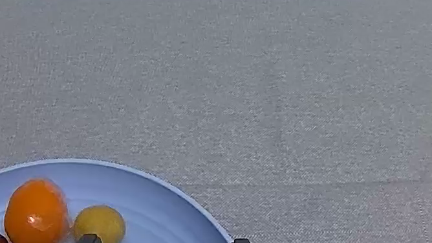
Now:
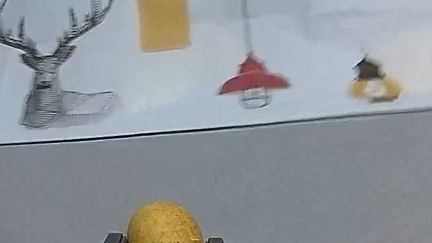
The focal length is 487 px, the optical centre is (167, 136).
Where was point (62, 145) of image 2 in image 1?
out of view
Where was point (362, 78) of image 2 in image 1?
out of view
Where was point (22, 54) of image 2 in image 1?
out of view
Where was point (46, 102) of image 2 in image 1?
out of view
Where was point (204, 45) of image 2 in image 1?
out of view
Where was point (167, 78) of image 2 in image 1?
out of view
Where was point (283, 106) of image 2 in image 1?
out of view
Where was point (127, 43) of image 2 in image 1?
out of view
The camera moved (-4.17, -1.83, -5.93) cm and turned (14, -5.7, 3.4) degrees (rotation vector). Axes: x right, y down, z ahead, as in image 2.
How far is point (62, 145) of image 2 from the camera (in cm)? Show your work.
Same point in image 1: out of view, so can't triangulate
Depth ≈ 51.9 cm
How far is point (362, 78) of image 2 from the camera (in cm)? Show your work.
Same point in image 1: out of view, so can't triangulate
Depth ≈ 51.7 cm
